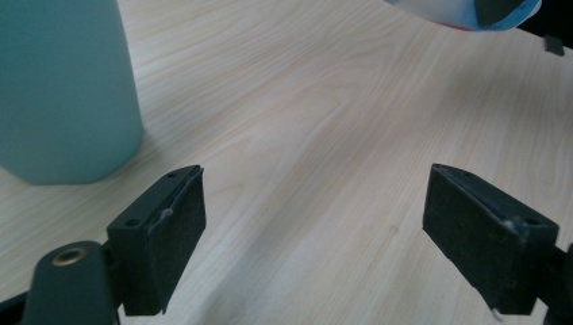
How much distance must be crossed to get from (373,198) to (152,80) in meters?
0.183

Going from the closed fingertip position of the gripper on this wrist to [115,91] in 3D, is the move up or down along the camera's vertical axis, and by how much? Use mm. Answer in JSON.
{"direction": "up", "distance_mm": 42}

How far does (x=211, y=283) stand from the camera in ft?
0.463

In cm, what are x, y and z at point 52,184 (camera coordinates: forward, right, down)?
(15.8, -12.7, 1.2)

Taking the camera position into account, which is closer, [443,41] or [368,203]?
[368,203]

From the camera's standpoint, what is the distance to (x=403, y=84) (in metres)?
0.270

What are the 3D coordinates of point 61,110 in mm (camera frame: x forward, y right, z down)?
(120, -93, -22)

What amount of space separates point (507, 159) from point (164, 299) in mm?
257

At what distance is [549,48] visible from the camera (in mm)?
367

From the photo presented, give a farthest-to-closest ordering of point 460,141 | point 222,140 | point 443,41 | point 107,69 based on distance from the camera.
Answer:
point 443,41
point 460,141
point 222,140
point 107,69

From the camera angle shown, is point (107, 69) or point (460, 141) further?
point (460, 141)

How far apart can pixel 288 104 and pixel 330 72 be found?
63mm

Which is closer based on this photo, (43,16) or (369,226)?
(43,16)

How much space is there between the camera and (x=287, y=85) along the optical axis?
0.797 ft

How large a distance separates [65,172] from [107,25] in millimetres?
80

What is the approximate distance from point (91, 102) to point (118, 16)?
0.129ft

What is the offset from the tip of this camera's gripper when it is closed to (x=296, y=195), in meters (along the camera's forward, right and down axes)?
(0.065, -0.004, 0.013)

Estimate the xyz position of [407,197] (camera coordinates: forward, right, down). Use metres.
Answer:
(0.190, 0.078, 0.022)

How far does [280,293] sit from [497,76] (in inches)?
12.40

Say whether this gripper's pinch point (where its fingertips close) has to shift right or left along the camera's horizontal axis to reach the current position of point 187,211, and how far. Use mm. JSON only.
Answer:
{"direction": "left", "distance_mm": 38}

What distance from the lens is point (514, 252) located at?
0.189 ft

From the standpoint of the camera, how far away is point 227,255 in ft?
0.494

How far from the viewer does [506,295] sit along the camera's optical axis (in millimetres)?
60

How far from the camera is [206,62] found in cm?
24.6

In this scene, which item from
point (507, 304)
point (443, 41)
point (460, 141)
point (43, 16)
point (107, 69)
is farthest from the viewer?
point (443, 41)

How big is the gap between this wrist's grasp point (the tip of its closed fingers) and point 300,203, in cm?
6.4

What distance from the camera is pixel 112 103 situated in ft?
0.462
